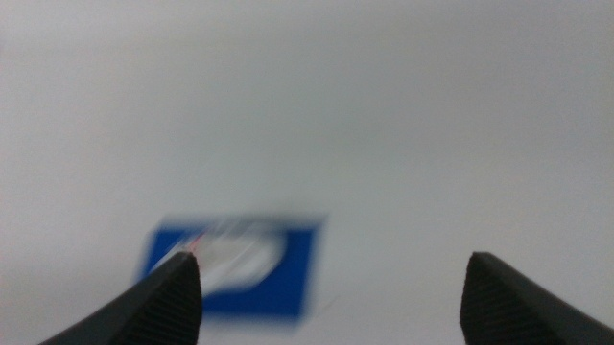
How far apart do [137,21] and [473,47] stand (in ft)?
1.527

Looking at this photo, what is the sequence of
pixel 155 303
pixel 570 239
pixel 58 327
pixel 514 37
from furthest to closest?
pixel 514 37
pixel 58 327
pixel 570 239
pixel 155 303

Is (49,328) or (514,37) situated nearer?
(49,328)

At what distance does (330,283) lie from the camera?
434mm

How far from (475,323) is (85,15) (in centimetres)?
69.0

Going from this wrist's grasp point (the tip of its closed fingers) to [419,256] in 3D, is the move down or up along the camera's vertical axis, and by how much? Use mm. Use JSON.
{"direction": "down", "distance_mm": 49}

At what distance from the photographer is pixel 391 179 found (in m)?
0.480

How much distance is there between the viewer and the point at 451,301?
40.0cm

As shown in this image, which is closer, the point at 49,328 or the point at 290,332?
the point at 290,332

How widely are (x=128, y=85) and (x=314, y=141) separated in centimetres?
32.2

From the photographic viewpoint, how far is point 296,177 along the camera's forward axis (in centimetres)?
51.0

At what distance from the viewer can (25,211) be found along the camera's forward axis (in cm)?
58.0

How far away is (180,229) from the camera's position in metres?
0.509

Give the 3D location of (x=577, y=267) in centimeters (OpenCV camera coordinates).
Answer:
(24.7, 8.3, 38.9)

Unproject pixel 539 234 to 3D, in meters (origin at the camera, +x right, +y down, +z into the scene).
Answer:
(0.226, 0.056, 0.412)

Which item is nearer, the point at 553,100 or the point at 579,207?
the point at 579,207

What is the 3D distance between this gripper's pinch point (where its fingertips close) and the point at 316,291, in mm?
325

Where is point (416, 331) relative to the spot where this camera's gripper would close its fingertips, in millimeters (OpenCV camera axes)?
(98, 109, 275)

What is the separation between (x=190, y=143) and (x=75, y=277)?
21.0 centimetres

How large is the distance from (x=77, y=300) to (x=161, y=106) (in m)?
0.278

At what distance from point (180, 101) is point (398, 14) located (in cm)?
32.4

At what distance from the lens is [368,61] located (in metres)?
0.568

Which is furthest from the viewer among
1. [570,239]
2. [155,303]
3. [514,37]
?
[514,37]

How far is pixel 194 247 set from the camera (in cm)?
49.1

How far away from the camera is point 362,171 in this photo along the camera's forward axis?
1.620ft

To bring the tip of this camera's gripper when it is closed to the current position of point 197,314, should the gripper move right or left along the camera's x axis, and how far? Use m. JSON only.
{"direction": "left", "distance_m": 0.036}

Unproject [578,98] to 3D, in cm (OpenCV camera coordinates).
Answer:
(30.3, -8.4, 47.5)
